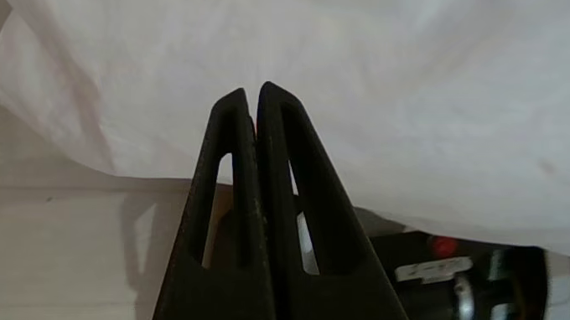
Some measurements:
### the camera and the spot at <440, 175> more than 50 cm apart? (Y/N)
N

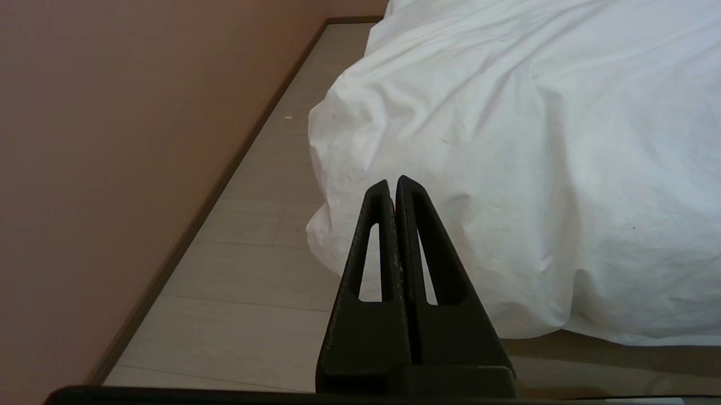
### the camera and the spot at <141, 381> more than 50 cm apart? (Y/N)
Y

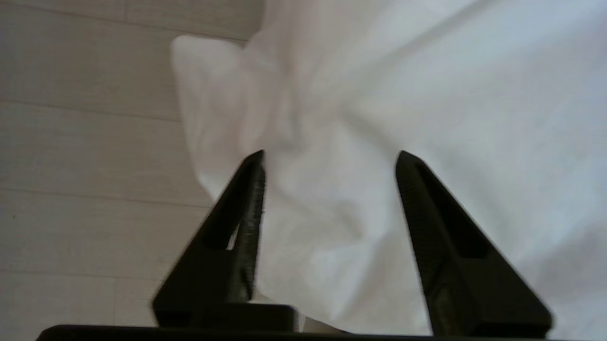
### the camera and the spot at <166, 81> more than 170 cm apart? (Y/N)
N

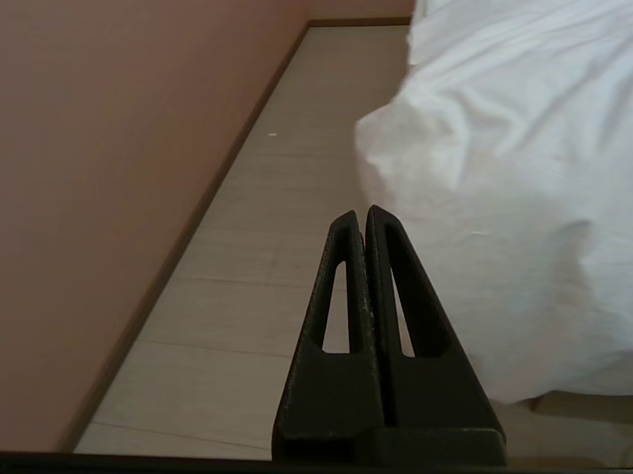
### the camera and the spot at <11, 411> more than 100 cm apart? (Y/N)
N

